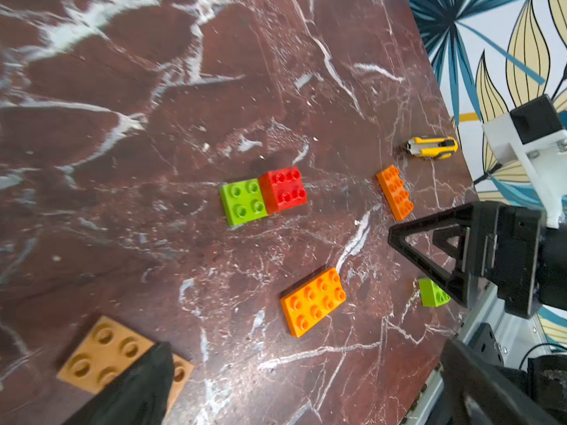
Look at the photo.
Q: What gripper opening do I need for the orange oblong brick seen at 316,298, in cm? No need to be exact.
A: The real width of the orange oblong brick seen at 316,298 is roughly 3 cm.
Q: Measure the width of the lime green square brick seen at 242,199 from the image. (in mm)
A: The width of the lime green square brick seen at 242,199 is 34 mm.
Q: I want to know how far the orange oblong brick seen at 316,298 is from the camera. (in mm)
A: Relative to the camera, the orange oblong brick seen at 316,298 sits at a depth of 253 mm.
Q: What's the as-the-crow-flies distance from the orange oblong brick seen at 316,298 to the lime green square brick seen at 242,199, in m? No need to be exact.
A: The Euclidean distance from the orange oblong brick seen at 316,298 to the lime green square brick seen at 242,199 measures 0.11 m.
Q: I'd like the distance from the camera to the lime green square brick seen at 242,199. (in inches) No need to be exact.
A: The distance from the camera to the lime green square brick seen at 242,199 is 9 in.
